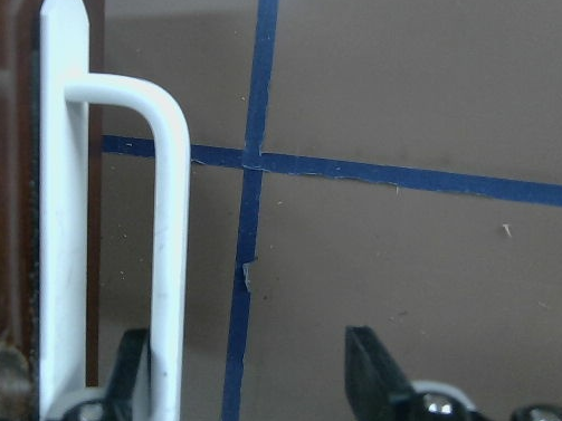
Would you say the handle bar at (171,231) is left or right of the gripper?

I'd say left.

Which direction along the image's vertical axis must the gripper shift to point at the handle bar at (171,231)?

It's up.

